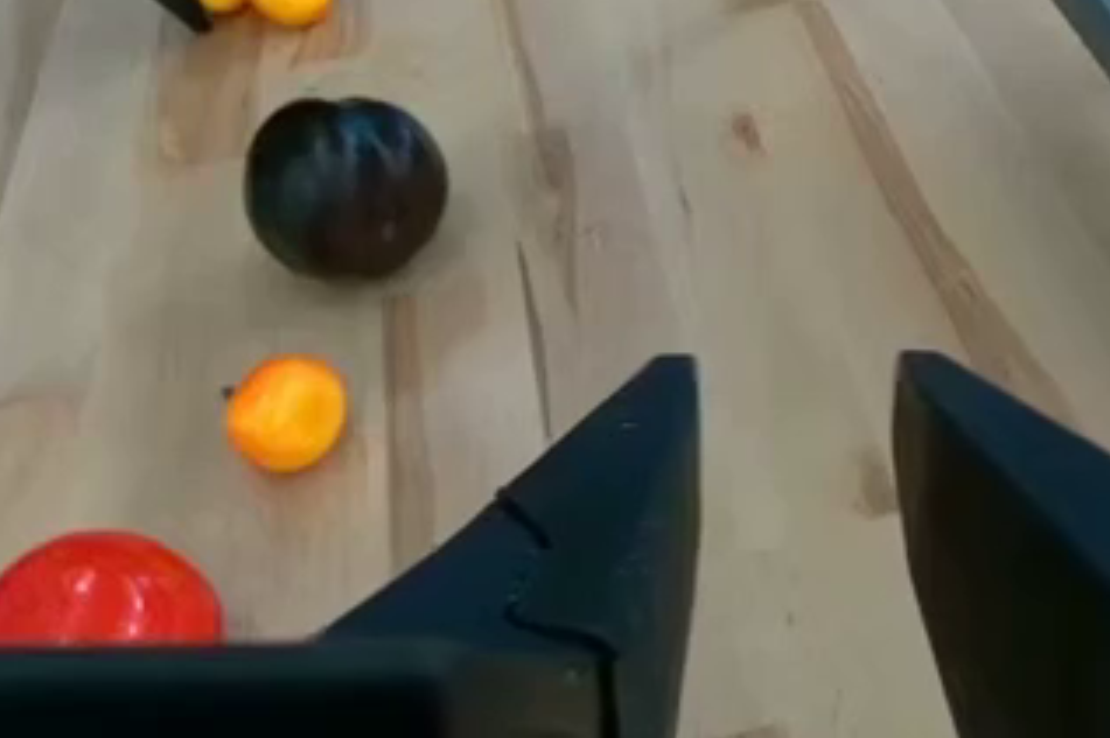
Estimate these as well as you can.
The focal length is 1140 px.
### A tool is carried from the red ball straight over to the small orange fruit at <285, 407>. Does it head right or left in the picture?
Right.

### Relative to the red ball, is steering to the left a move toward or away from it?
Toward.

